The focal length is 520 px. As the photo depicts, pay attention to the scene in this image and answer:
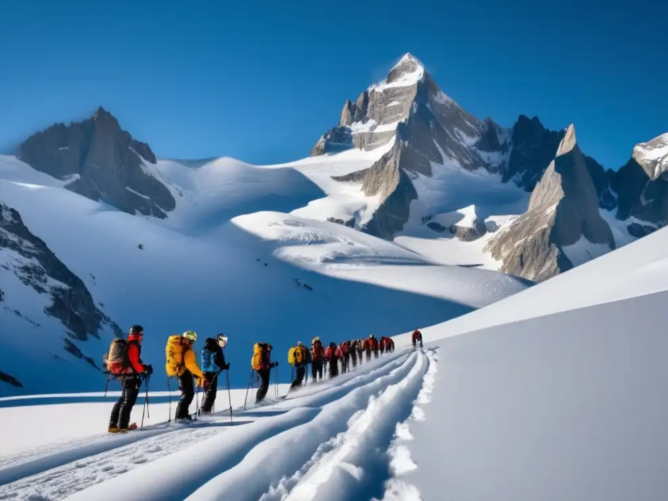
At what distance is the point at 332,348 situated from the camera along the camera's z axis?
22083mm

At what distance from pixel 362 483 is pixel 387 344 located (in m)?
35.4

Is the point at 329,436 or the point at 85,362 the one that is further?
the point at 85,362

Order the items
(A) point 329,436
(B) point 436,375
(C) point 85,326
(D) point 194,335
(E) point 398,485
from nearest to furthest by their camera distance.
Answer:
(E) point 398,485 → (A) point 329,436 → (D) point 194,335 → (B) point 436,375 → (C) point 85,326

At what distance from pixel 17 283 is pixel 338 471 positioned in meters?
47.2

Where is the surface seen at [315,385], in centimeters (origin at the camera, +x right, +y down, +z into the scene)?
(-67, 491, 1870)

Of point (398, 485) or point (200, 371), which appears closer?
point (398, 485)

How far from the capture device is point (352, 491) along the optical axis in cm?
444

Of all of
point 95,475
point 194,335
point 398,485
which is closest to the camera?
point 398,485

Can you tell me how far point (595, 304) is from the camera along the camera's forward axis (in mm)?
11632

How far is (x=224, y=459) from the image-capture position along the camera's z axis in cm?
556

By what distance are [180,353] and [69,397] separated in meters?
15.7

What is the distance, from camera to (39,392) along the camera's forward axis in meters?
33.2

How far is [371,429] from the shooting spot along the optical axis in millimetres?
7088

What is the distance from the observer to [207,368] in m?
11.1

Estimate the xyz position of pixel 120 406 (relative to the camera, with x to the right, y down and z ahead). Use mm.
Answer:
(-3899, 2847, 9414)

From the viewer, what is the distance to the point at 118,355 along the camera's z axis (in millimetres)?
9186

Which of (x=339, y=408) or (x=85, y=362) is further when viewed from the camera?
(x=85, y=362)

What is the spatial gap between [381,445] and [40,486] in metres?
3.61

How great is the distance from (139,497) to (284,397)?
37.7 feet

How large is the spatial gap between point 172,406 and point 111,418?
7.86 meters

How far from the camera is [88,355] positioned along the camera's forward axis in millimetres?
46219

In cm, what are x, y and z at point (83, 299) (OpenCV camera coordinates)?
(-2550, 502, 5257)
